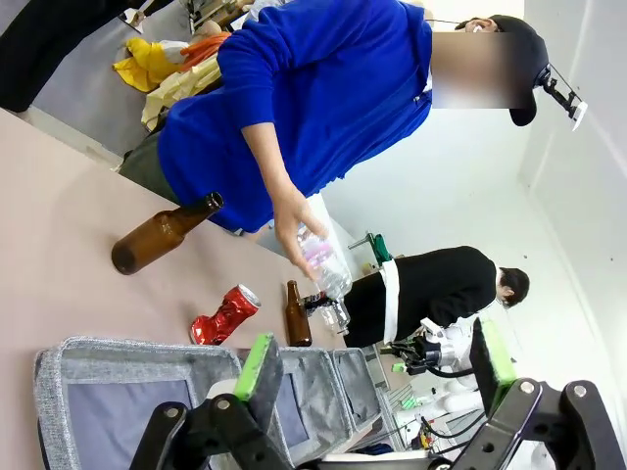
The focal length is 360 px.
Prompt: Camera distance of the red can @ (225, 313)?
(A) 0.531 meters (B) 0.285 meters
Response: (A)

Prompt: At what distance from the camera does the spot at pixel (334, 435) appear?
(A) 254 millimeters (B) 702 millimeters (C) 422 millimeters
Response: (B)

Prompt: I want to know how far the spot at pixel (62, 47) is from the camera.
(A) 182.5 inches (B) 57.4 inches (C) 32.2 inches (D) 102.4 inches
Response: (C)

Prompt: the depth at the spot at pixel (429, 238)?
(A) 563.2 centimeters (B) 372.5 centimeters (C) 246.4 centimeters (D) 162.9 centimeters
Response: (B)

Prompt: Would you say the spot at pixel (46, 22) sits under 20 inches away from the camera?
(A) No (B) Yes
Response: (A)

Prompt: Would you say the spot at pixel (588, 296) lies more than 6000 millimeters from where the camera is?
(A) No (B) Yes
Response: (A)

